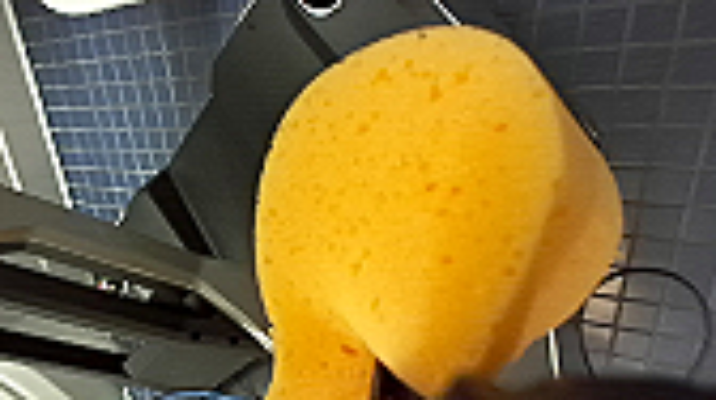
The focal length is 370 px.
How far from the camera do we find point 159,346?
0.290 m

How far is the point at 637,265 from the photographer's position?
0.538m

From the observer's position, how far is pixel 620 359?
0.585 m

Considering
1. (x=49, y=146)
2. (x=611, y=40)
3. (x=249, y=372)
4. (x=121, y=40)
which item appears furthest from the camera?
(x=49, y=146)

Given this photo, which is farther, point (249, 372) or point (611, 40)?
point (611, 40)

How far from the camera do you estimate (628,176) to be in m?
0.511

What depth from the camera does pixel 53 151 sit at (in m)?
1.030

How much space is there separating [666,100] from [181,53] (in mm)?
818

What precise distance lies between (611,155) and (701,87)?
120mm

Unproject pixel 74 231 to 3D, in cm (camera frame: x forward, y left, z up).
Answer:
(26.5, 19.5, -2.1)

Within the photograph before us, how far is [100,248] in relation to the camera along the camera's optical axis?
0.880 ft

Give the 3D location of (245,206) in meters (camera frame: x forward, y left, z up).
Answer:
(0.456, 0.126, -0.004)

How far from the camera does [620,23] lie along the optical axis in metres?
0.462

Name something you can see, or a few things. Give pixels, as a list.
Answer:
- orange-yellow sponge [428,202]

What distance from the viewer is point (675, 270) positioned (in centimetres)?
52.1

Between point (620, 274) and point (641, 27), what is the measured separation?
0.336m

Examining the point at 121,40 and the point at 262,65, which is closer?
the point at 262,65

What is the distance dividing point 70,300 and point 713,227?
727 mm
